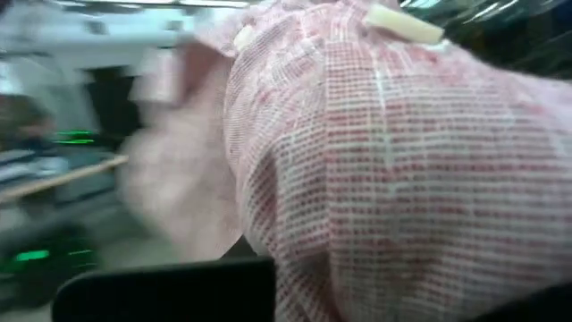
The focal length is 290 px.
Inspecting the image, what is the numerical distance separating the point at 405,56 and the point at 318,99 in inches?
1.02

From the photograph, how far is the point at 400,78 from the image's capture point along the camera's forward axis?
67 millimetres

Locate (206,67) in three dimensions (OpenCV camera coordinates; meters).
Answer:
(-0.035, -0.042, 0.125)

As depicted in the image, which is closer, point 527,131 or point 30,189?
point 527,131

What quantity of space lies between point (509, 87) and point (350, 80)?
0.036 meters

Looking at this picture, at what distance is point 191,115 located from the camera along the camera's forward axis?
0.425 feet

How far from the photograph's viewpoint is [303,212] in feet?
0.207

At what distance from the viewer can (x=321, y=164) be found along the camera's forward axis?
63 millimetres

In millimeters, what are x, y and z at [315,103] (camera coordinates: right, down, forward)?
(7, -14, 68)

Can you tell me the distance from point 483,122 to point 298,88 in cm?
4.2

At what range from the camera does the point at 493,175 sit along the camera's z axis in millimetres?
57

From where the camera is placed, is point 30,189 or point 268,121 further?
point 30,189

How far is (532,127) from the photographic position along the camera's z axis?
58 millimetres

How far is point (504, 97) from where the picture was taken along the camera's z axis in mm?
63

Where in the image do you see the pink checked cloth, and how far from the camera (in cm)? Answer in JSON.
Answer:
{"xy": [392, 179], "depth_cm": 5.9}

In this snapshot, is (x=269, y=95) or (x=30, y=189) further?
(x=30, y=189)

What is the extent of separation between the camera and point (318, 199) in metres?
0.062

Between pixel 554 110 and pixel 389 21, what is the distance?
0.047m
